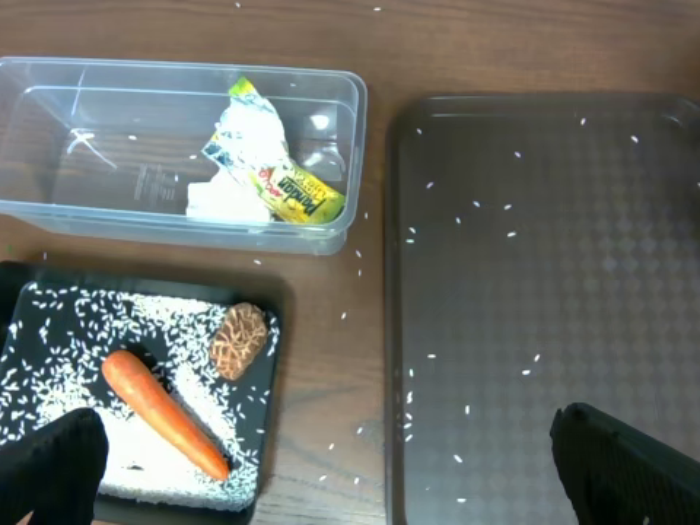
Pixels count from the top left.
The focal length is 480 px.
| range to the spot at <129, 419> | 38.9 cm |
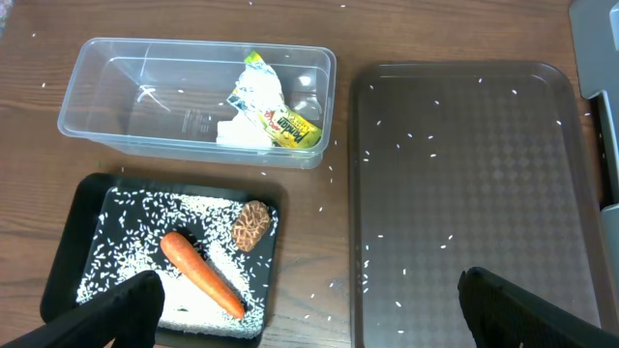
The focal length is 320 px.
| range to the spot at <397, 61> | 45.9 cm |
